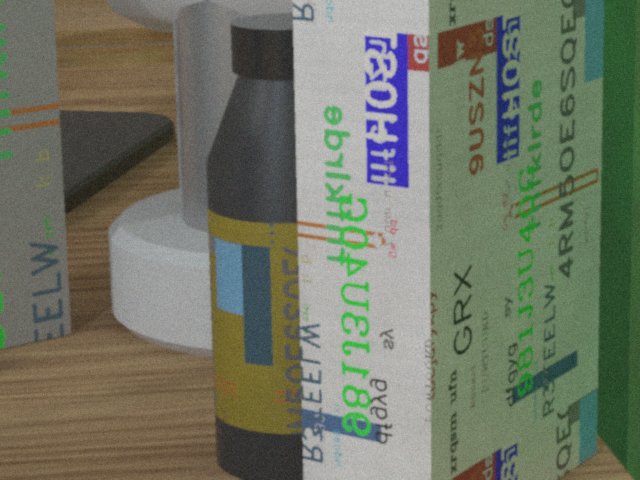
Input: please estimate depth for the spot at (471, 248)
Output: 0.496 m
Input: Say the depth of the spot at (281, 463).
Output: 0.553 m
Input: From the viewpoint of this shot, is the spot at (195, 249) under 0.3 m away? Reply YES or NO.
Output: NO
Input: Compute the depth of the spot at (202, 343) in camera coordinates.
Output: 0.661 m
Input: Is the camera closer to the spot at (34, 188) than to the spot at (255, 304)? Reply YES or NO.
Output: NO
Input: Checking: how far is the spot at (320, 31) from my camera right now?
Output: 0.482 m
